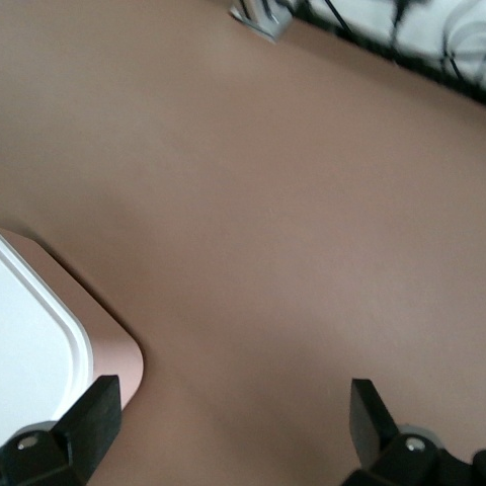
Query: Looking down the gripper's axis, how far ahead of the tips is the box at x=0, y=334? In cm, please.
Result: 18.1 centimetres in the pointing direction.
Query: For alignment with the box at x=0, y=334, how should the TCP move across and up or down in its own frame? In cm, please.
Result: It's 22.4 centimetres to the left and 4.1 centimetres down.
